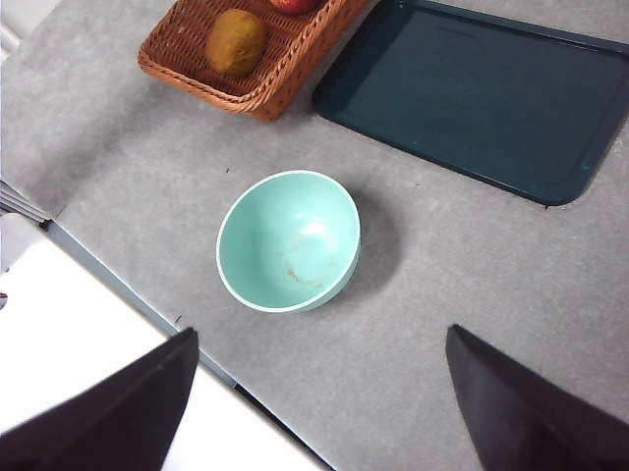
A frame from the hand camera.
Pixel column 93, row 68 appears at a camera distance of 60.2 cm.
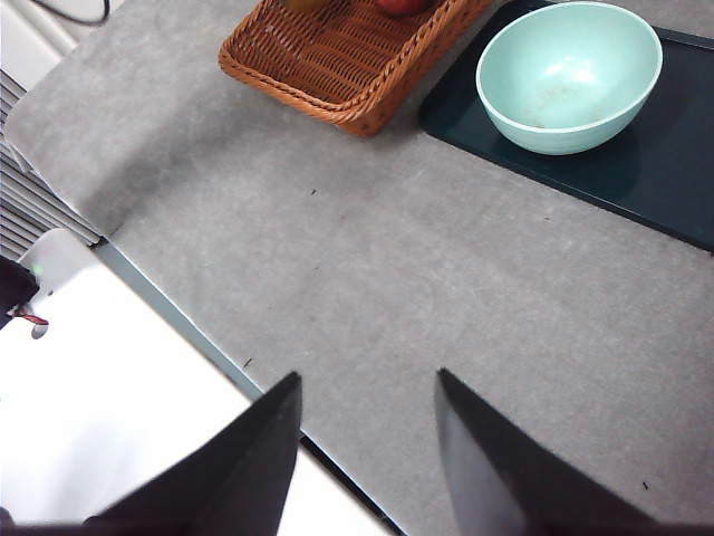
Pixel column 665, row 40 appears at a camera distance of 39.9 cm.
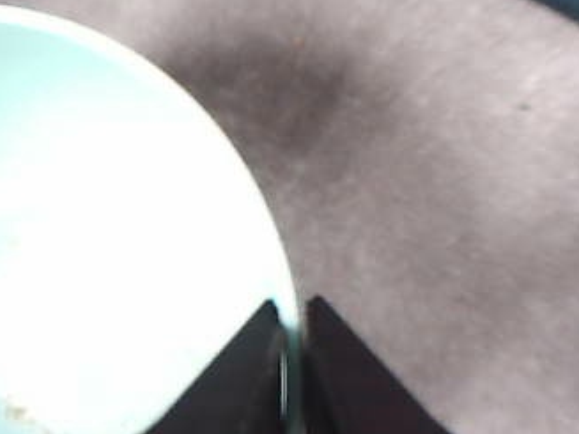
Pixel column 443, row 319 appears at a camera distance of 19.2 cm.
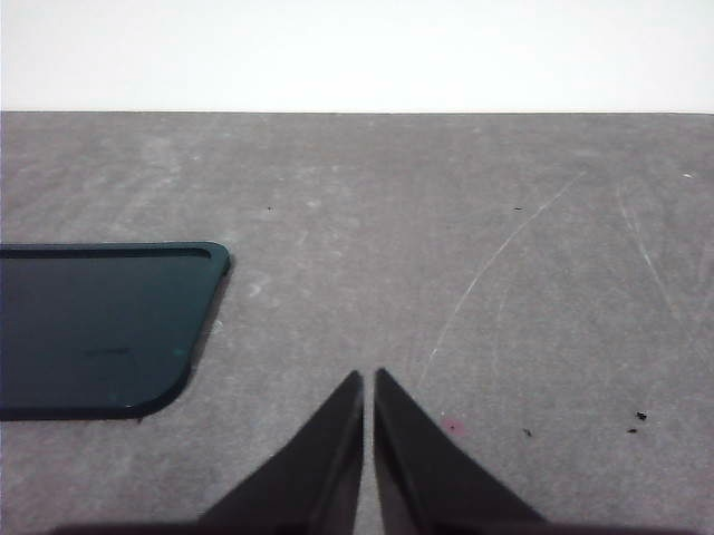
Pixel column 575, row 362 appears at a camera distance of 29.0 cm.
